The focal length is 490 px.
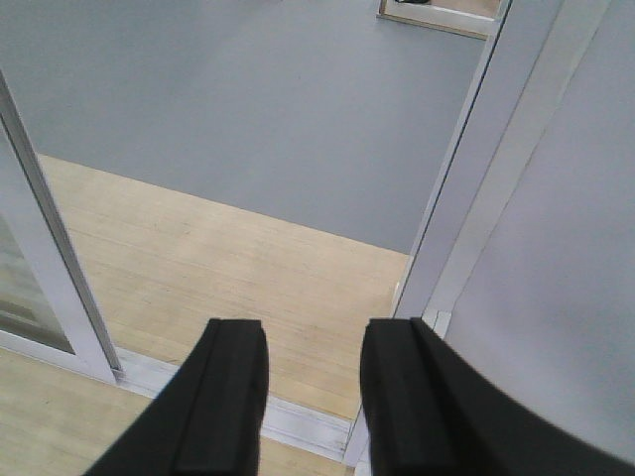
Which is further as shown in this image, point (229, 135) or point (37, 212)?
point (229, 135)

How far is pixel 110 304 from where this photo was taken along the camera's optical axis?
1219mm

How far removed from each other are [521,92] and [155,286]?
108.0 centimetres

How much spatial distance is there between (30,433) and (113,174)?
810mm

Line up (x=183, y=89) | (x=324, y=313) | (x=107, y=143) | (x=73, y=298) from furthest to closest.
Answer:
1. (x=183, y=89)
2. (x=107, y=143)
3. (x=324, y=313)
4. (x=73, y=298)

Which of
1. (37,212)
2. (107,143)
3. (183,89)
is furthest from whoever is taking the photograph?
(183,89)

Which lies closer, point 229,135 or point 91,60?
point 229,135

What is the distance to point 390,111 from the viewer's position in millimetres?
1974

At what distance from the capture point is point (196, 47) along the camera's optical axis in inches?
86.82

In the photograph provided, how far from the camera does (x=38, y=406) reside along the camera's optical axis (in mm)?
1032

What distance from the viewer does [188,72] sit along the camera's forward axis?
2.04m

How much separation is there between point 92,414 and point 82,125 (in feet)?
3.52

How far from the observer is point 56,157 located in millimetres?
1609

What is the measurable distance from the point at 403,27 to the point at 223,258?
1.76 metres

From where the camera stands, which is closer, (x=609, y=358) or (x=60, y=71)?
(x=609, y=358)

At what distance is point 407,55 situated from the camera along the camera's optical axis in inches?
91.79

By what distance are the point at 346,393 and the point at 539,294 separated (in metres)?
0.75

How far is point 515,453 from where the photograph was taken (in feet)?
0.22

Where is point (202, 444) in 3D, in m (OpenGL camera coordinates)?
(-0.017, -0.033, -0.075)

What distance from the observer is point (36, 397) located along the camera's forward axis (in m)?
1.04

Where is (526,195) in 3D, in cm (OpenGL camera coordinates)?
(19.2, 2.4, -45.4)

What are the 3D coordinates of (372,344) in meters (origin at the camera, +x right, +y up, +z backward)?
(0.012, -0.026, -0.103)

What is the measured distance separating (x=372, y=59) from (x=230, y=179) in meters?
1.06
